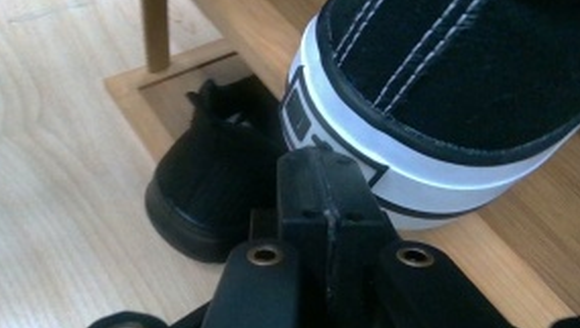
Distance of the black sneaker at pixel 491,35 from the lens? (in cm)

9.9 cm

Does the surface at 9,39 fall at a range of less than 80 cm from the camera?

Yes

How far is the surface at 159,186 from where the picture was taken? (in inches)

10.5 in

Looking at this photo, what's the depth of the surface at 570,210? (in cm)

14.6 cm

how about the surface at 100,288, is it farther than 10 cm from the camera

Yes

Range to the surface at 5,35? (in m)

0.370 m

